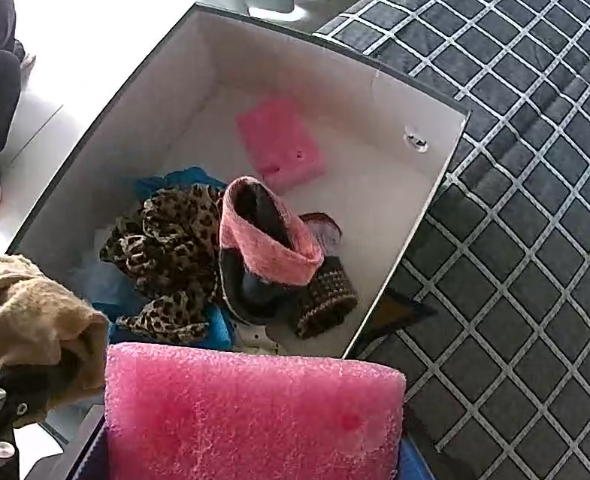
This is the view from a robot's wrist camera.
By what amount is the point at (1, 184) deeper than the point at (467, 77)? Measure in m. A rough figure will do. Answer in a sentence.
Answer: Taking the point at (467, 77) as the reference, the point at (1, 184) is farther away by 0.63 meters.
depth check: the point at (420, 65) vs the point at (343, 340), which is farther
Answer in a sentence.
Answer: Comparing how far the point at (420, 65) and the point at (343, 340) are from the camera, the farther is the point at (420, 65).
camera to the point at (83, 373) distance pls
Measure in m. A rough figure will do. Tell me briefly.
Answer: The point at (83, 373) is at a depth of 0.16 meters.
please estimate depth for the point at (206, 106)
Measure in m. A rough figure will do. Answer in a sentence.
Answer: The photo places the point at (206, 106) at a depth of 0.37 meters.
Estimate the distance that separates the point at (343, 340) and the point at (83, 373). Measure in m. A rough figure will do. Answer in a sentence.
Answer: Measured point to point, the point at (343, 340) and the point at (83, 373) are 0.19 meters apart.
